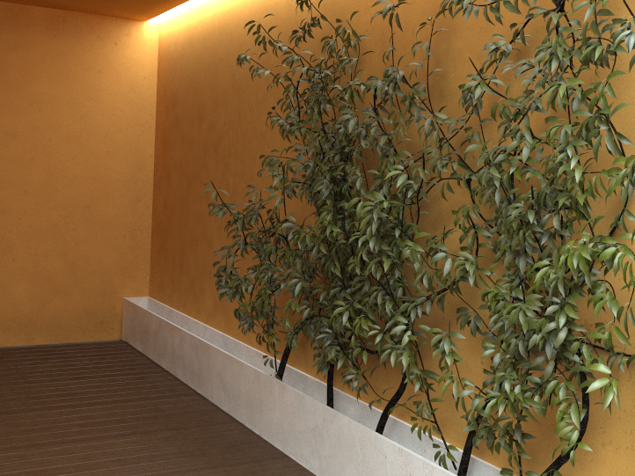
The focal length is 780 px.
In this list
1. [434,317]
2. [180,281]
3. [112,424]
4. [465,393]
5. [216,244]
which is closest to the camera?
[465,393]

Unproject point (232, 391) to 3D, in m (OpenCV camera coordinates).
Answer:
(-0.56, 1.02, 5.18)

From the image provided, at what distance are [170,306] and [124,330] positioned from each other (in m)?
0.65

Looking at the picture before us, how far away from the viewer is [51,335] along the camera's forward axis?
6.98 meters

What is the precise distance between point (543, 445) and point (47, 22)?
18.1 ft

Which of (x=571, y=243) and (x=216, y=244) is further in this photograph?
(x=216, y=244)

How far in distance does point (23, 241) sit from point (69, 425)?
2.51 meters

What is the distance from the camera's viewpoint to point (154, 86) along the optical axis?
7252mm

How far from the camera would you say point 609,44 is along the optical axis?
8.90 ft

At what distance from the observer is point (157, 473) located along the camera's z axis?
13.6 ft

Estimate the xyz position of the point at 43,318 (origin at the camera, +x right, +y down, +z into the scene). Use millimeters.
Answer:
(-2465, 721, 6931)

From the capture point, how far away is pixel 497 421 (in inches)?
123

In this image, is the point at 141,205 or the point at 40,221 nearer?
the point at 40,221

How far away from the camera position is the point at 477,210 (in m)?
3.29

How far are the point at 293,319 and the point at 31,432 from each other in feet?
5.65

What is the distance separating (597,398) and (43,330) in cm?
528

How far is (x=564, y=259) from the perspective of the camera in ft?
8.67

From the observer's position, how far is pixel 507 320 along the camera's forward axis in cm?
298

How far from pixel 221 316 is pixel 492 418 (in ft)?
10.3

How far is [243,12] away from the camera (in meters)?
5.64

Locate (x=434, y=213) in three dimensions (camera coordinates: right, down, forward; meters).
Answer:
(0.56, -0.12, 3.79)

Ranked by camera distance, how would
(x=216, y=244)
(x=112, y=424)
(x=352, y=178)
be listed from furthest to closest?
(x=216, y=244) > (x=112, y=424) > (x=352, y=178)

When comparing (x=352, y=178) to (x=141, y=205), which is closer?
(x=352, y=178)
